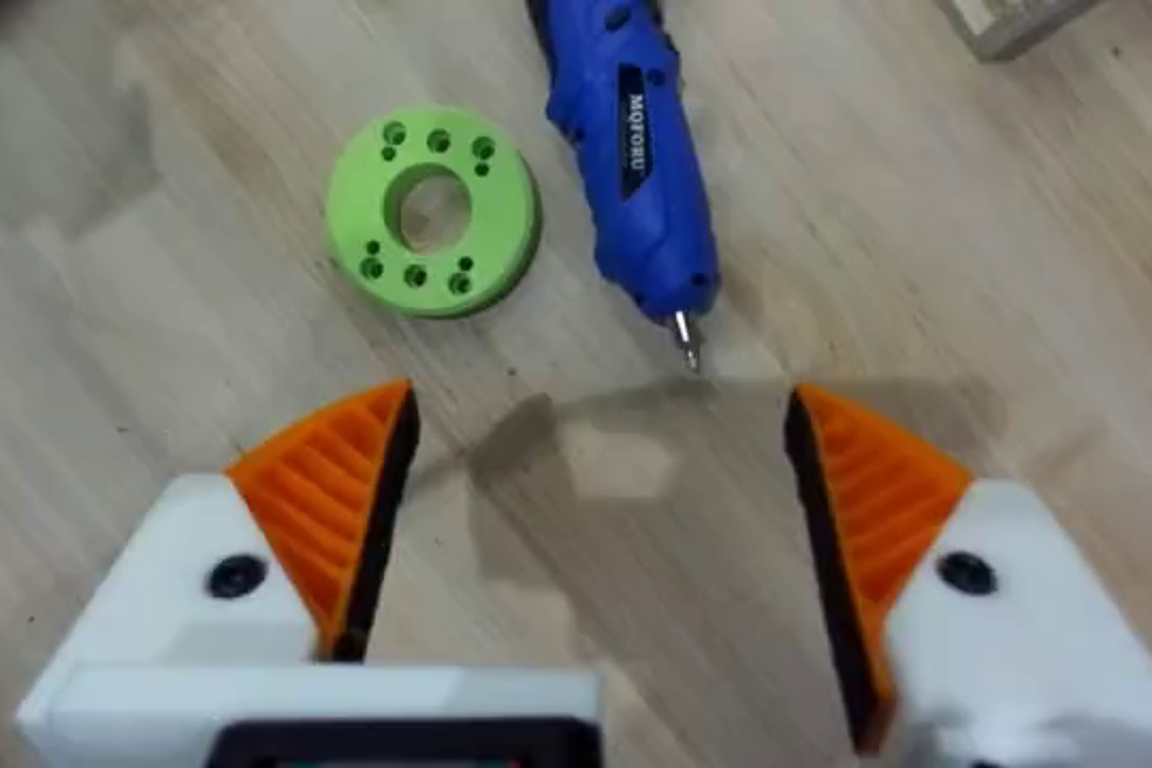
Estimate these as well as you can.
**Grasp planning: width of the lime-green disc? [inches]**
3.5 in.

